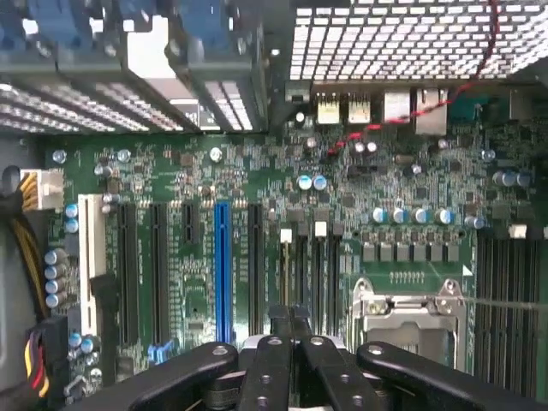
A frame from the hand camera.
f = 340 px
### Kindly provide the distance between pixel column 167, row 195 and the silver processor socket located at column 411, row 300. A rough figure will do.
17 centimetres

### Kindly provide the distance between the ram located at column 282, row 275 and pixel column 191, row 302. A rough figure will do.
6 centimetres

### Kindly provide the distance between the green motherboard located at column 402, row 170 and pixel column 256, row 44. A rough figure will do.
14 centimetres

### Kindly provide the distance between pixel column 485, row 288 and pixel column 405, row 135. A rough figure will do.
11 centimetres

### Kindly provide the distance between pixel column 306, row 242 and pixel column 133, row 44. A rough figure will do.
15 centimetres

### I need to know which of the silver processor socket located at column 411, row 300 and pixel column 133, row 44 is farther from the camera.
the silver processor socket located at column 411, row 300

